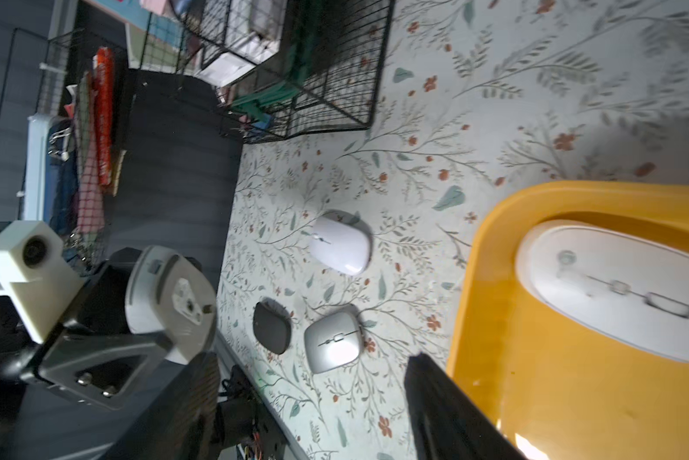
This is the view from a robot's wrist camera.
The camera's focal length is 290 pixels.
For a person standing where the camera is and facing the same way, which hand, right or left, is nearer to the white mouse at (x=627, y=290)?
Right

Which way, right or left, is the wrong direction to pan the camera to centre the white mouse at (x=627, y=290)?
Left

